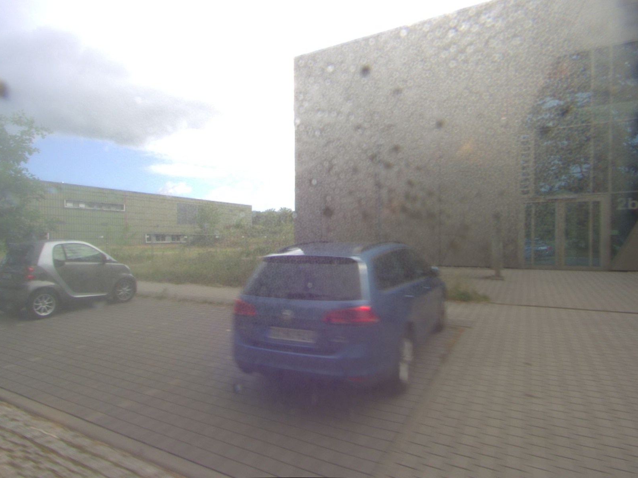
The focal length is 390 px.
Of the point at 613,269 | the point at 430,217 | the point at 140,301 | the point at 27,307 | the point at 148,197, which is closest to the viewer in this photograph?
the point at 27,307

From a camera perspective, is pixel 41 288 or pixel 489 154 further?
pixel 489 154

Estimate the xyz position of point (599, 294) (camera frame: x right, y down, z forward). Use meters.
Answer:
(6.52, 1.26, 9.52)

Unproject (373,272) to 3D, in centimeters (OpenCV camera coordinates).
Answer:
(50, 30, 366)

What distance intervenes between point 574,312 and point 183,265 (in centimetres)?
1295

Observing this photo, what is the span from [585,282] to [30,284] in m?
13.7

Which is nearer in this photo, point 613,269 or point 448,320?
point 448,320

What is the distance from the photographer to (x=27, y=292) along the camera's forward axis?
24.2 feet

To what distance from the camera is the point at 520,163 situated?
1513cm

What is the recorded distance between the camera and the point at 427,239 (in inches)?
654

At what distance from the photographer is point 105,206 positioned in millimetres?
66588

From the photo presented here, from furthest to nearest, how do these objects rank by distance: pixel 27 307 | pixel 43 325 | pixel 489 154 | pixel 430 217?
1. pixel 430 217
2. pixel 489 154
3. pixel 27 307
4. pixel 43 325

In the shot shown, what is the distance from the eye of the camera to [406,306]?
157 inches

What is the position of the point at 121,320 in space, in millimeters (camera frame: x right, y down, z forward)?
(-3839, 1515, 7351)

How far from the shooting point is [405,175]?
56.1 ft

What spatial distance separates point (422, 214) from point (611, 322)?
1026 cm

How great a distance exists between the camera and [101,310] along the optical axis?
26.8ft

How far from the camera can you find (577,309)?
7.86 metres

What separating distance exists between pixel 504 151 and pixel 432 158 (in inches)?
104

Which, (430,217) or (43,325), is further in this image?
(430,217)

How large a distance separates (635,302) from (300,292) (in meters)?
8.43

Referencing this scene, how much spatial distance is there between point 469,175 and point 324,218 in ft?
21.6

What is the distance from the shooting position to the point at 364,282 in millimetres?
3521
